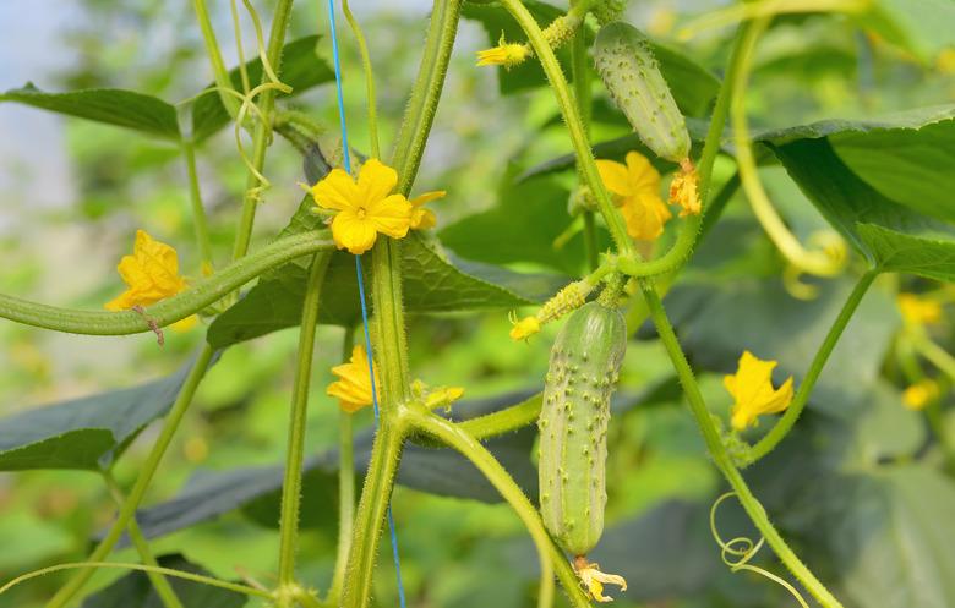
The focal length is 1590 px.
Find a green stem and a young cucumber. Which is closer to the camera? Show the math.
Green stem: pixel (299, 425), depth ≈ 66.1 cm
Young cucumber: pixel (579, 425), depth ≈ 58.2 cm
Depths: 58.2 < 66.1
Closer: young cucumber
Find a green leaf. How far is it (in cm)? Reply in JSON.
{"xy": [419, 292], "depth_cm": 68.3}
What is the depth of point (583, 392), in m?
0.586
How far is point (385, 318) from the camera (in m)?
0.625
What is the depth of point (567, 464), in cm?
57.8
